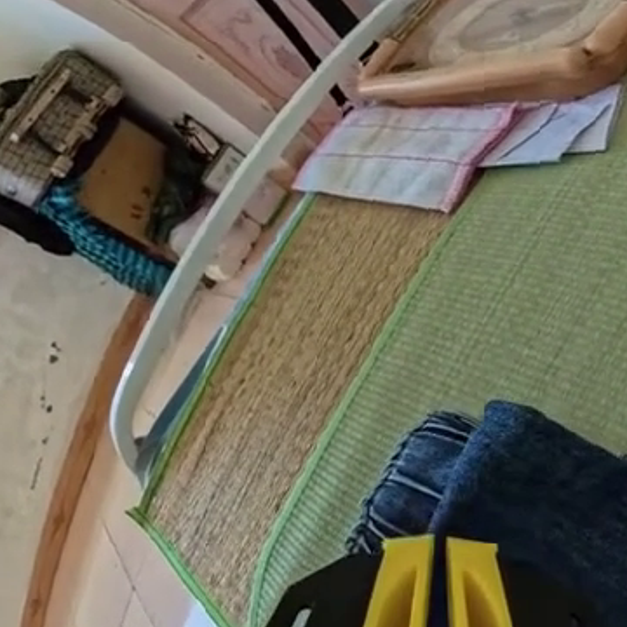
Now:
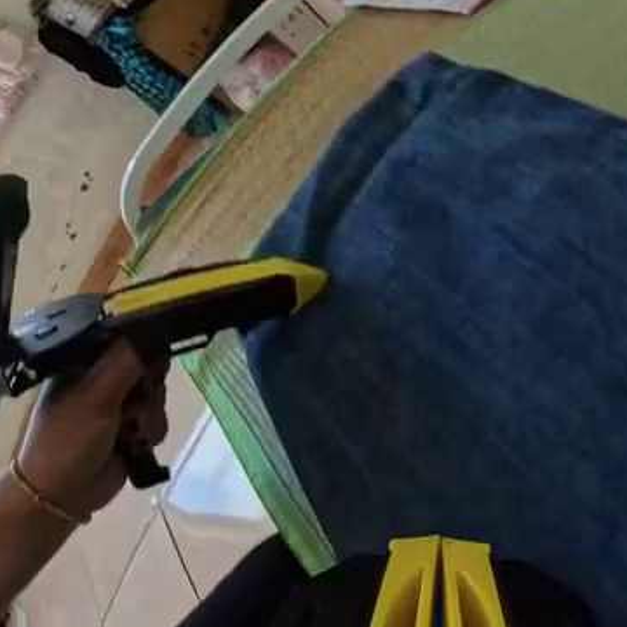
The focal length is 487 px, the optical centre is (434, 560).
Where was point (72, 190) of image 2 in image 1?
[41, 363]
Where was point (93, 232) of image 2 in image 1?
[67, 404]
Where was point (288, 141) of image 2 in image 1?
[289, 377]
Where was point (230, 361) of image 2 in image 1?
out of view
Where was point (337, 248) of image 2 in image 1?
hidden
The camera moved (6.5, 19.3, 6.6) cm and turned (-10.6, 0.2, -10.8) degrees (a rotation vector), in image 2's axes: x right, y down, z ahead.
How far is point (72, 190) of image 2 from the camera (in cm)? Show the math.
Match in image 1: (41, 363)
Lens distortion: too large to triangulate
Estimated depth: about 214.9 cm
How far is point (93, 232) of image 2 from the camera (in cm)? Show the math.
Match in image 1: (67, 404)
Lens distortion: too large to triangulate
Estimated depth: about 247.9 cm
